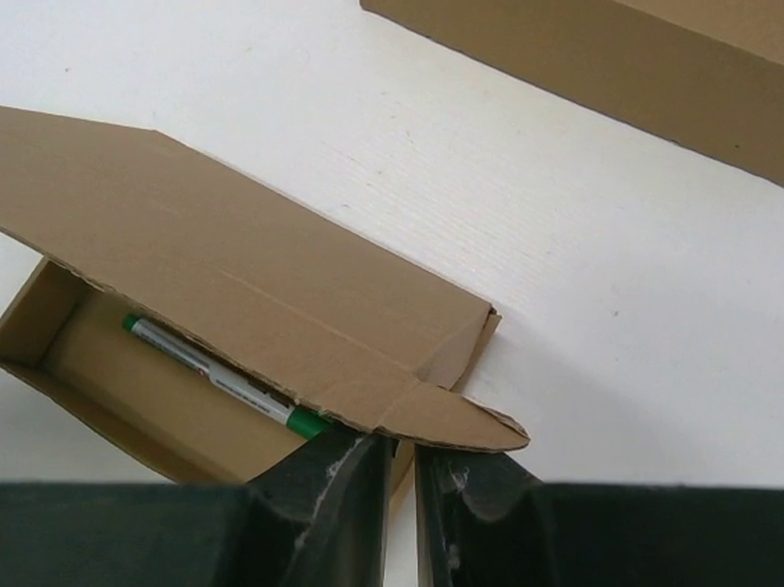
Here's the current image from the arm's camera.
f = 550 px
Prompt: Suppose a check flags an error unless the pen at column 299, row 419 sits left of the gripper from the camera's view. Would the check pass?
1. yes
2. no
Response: 1

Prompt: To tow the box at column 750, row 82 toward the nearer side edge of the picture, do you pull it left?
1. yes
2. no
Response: 2

